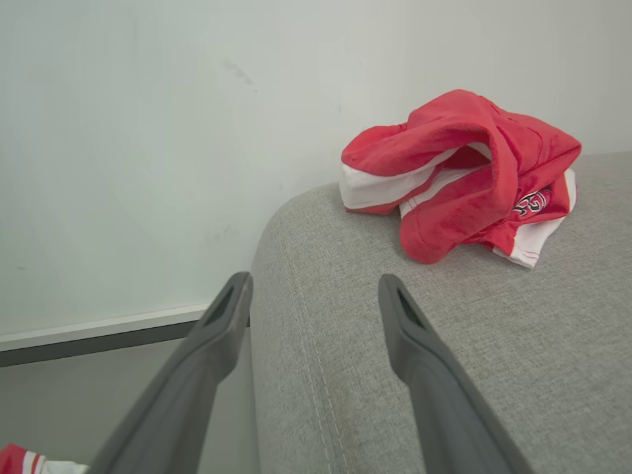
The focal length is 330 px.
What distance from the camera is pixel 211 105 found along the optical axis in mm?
420

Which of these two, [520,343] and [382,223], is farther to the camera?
[382,223]

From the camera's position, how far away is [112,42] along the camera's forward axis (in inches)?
14.34

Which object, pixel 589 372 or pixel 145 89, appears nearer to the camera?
pixel 589 372

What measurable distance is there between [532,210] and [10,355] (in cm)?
78.4

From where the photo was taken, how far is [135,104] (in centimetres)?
39.9

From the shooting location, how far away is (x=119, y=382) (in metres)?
0.515

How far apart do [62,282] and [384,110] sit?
562 millimetres

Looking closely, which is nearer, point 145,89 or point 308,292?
point 308,292

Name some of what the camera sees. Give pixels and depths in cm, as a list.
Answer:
- dark baseboard (50, 349): 53.8 cm
- plain pale wall (97, 132): 40.5 cm

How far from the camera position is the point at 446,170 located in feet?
0.732

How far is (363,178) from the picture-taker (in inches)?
9.33

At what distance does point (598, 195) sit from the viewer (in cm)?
25.0

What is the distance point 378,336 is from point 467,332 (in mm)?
45

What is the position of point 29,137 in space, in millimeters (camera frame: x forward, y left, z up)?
(389, 350, 122)

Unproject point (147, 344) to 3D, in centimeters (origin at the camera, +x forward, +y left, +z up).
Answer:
(58.3, 31.8, -20.2)

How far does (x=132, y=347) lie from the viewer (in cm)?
57.7

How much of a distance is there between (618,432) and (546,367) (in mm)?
33
